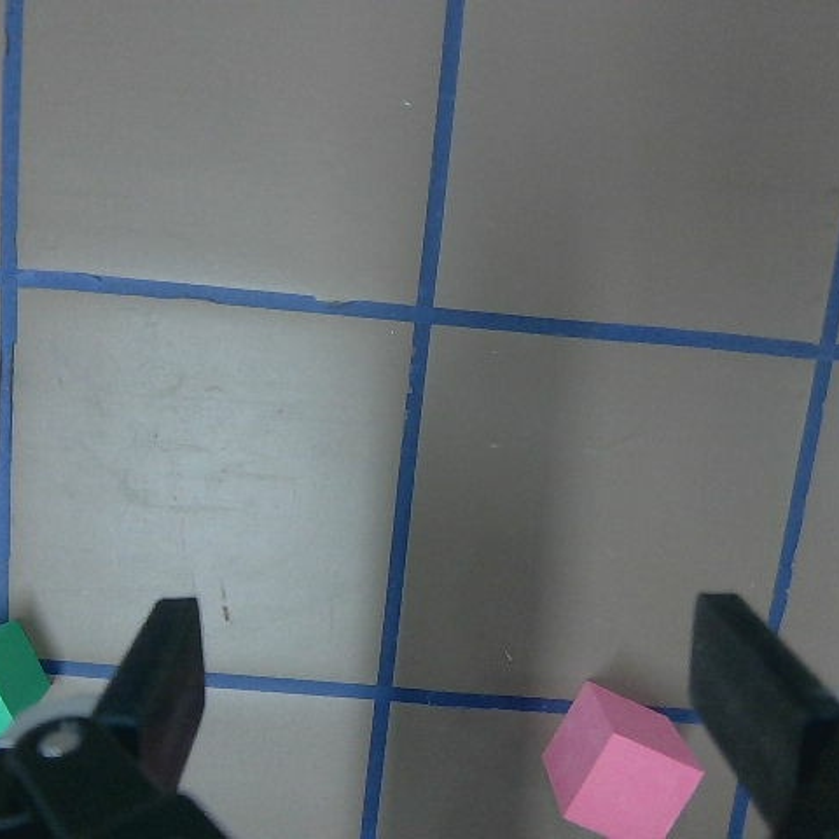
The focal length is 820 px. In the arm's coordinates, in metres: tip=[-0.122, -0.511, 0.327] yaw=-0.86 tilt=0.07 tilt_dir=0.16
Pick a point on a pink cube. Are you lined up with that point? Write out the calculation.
Pink cube: at (623, 769)
Going straight down, the gripper lands at: (397, 404)
Error right in the picture ≈ 0.123 m
Error up in the picture ≈ -0.204 m
Picture right, in the arm's axes = (cos(yaw), sin(yaw)) = (cos(-0.86), sin(-0.86)) = (0.652, -0.758)
Picture up, in the arm's axes = (-sin(yaw), cos(yaw)) = (0.758, 0.652)
Move = error right * picture right + error up * picture up = 0.123 * (0.652, -0.758) + (-0.204) * (0.758, 0.652) = (-0.074, -0.226) m
New position = tip + move = (-0.122, -0.511) + (-0.074, -0.226) = (-0.196, -0.737) m
Length of the move = sqrt((-0.074)^2 + (-0.226)^2) = 0.238 m
Lined up (within 0.02 m)? 0.238 >= 0.02, so no
